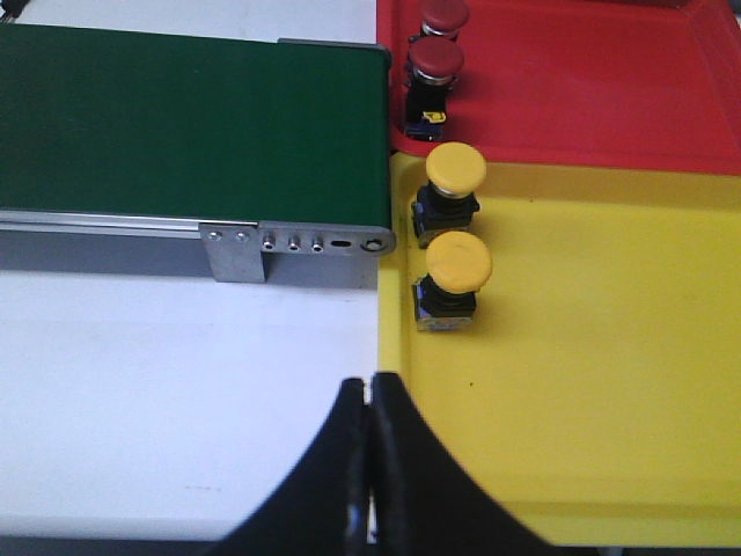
Which way along the image's horizontal axis does the red tray at pixel (621, 83) need to go to meet the red-capped button at pixel (435, 55)? Reply with left or right. Answer: left
To get to the yellow tray at pixel (585, 399), what vertical direction in the photo does the yellow button at pixel (459, 260) need to move in? Answer: down
Is the yellow button at pixel (459, 260) too wide to fit between the fingers when they open to 5.6 centimetres? (Y/N) Answer: N
